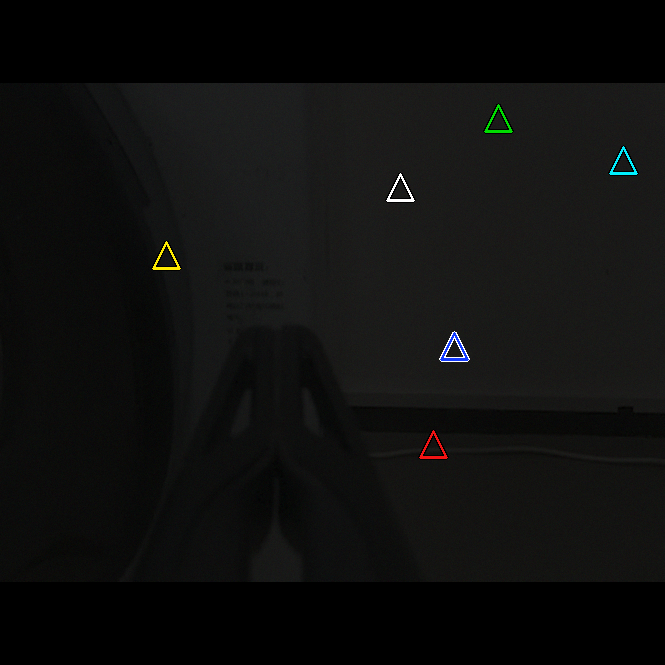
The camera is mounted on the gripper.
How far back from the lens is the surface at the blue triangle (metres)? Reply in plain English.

Around 0.948m.

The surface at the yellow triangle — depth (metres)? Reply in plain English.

Maybe 0.293m.

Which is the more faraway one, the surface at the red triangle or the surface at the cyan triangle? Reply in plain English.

I'd go with the surface at the red triangle.

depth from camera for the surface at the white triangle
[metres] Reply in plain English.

0.851m, roughly.

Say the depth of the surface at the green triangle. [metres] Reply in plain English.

Estimated at 0.811m.

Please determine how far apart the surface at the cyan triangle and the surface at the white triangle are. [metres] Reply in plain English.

It's about 0.259m.

